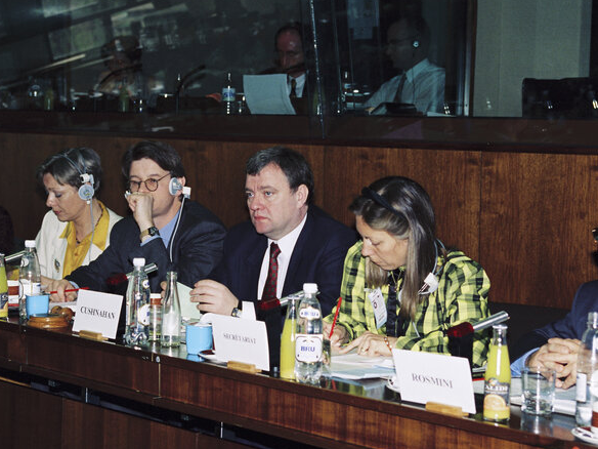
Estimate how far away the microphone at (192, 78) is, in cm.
530.5
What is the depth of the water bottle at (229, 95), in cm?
472.3
